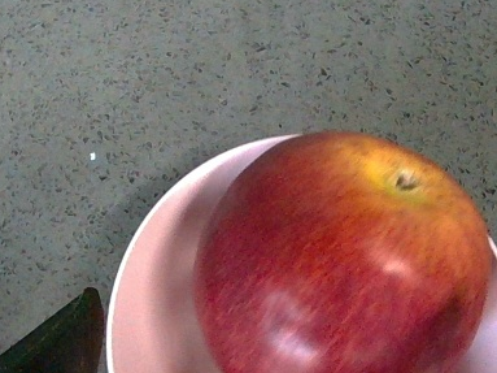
**please estimate depth for the apple seen at (345, 277)**
0.112 meters.

